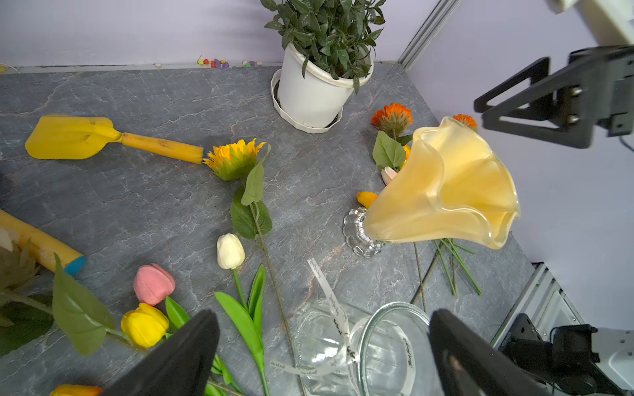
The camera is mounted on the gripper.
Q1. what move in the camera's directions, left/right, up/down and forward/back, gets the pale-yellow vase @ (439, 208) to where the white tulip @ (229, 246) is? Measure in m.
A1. left: 0.240 meters, then down: 0.052 meters, then forward: 0.077 meters

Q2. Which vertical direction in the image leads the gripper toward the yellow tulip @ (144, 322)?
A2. down

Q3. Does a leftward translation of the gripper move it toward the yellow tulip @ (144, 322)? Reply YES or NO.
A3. YES

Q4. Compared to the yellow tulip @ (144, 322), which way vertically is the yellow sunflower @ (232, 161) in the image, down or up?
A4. up

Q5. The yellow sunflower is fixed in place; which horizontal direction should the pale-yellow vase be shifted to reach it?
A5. left

